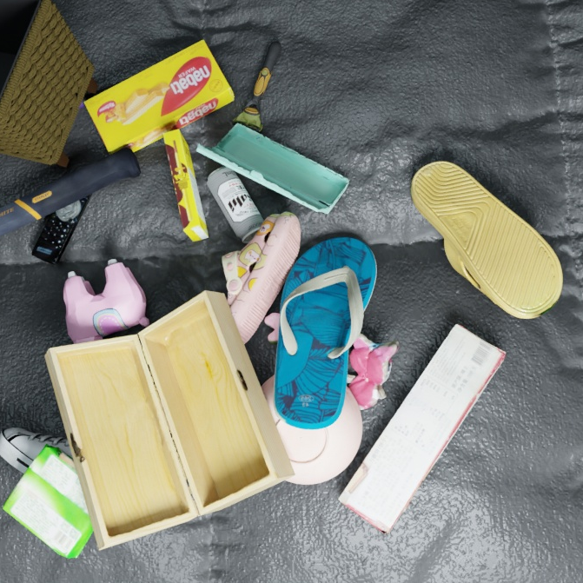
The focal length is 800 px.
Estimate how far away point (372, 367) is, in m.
1.01
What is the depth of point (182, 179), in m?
1.11
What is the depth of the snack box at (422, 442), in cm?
101.6
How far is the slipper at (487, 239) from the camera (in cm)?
104.7
